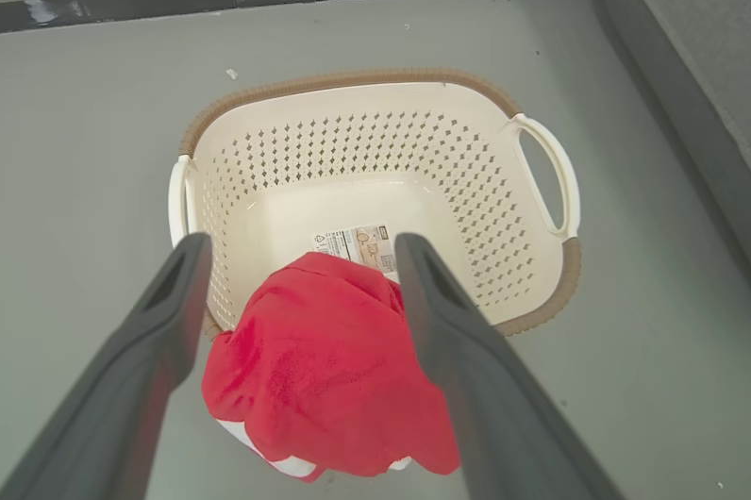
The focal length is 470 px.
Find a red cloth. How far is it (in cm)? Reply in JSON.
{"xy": [316, 376], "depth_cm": 25.4}
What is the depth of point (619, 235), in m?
0.513
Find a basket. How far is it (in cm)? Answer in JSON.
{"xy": [375, 153], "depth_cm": 47.7}
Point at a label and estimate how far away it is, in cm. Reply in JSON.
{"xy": [362, 244], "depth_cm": 47.5}
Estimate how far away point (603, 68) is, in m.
0.617
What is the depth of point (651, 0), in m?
0.505
